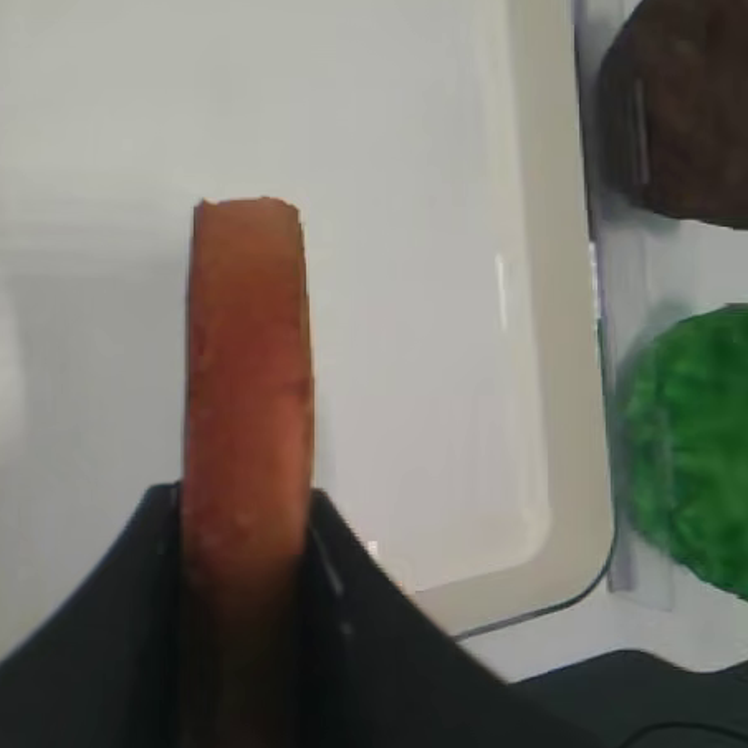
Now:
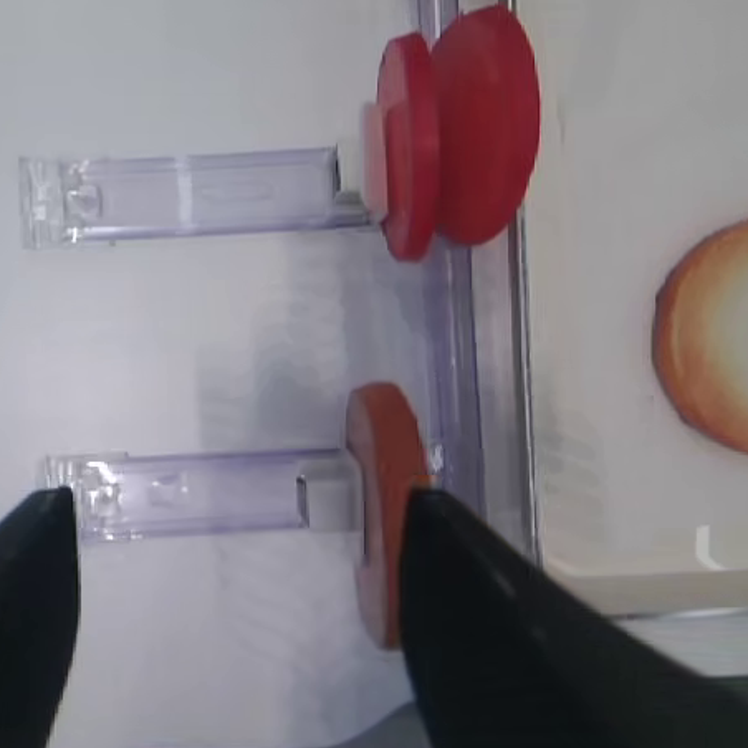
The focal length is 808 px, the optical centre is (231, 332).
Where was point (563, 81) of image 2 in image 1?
out of view
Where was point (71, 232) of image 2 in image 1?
out of view
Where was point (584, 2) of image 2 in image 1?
out of view
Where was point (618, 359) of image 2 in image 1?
[49, 400]
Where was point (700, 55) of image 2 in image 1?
[120, 2]
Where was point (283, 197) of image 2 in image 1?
out of view
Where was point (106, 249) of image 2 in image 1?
out of view
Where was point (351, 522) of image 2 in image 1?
out of view
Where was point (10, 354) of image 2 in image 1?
out of view
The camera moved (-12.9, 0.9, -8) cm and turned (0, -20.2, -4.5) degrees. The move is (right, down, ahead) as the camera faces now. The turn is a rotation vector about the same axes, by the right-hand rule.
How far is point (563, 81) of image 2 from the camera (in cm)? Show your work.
In image 1: out of view, so can't triangulate
Estimated depth ≈ 34.2 cm
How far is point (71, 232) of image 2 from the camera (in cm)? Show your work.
In image 1: out of view, so can't triangulate
Estimated depth ≈ 34.5 cm
